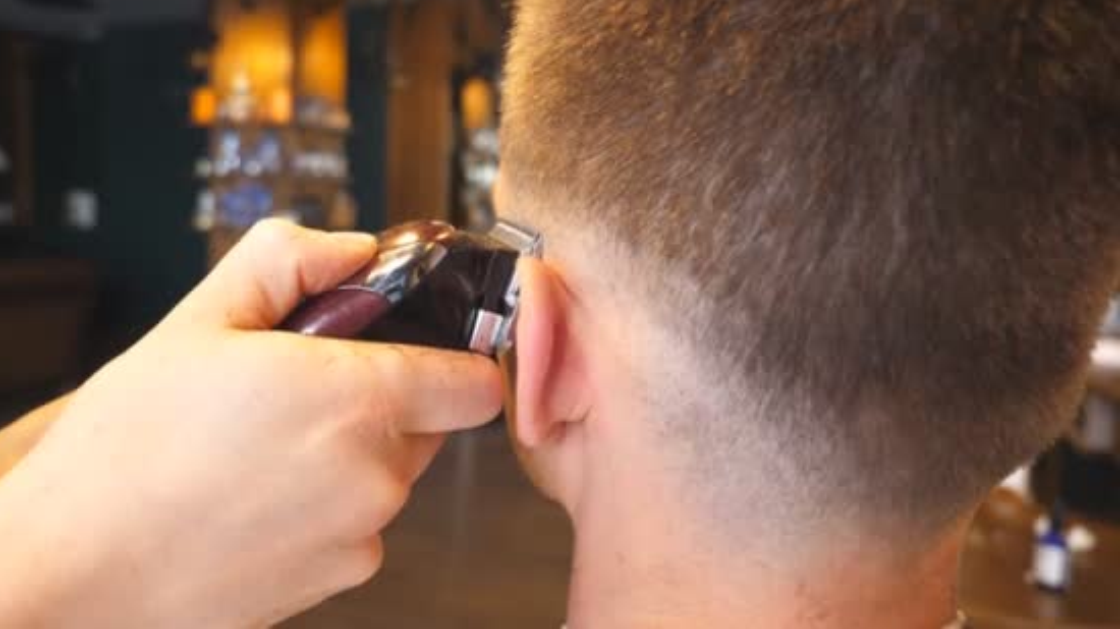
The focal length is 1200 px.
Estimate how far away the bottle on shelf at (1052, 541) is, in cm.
74.3
